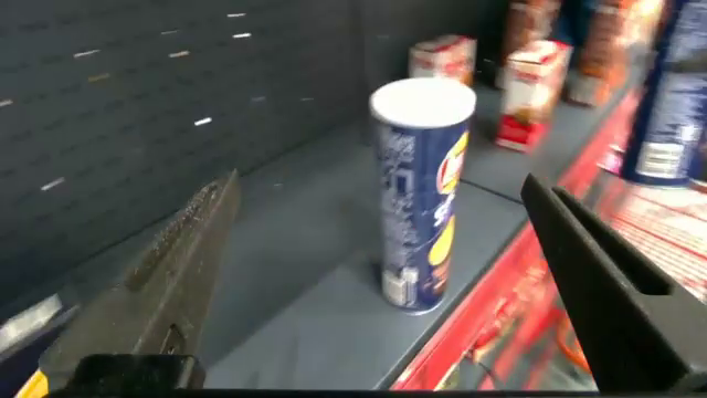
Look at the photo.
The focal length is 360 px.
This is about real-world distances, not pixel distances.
the point at (320, 270) to the point at (512, 238) dist = 8.9 inches
lens-to-point at (124, 155) distance = 14.2 inches
the point at (61, 23) depth from viewpoint = 11.5 inches
viewer distance to the point at (512, 238) = 16.6 inches
the point at (262, 160) depth estimate = 19.0 inches
further back: the point at (124, 297) or the point at (320, 270) = the point at (320, 270)
distance from the point at (262, 160) to the point at (124, 155) = 6.4 inches
